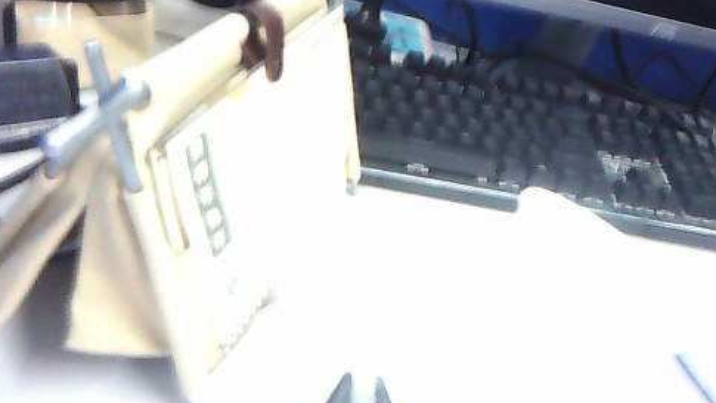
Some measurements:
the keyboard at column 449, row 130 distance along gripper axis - 36.7 centimeters
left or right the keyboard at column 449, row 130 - right
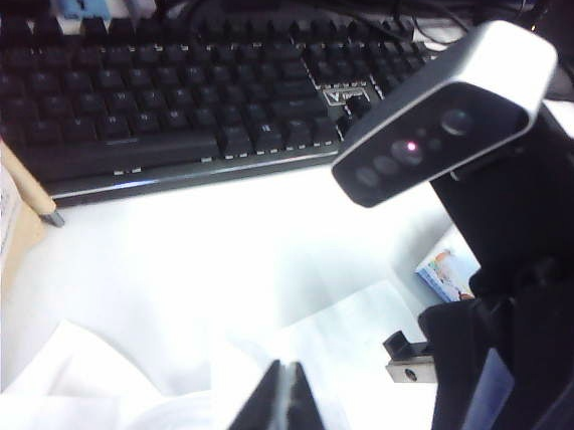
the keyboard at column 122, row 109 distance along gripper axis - 21.2 centimeters
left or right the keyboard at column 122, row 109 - left
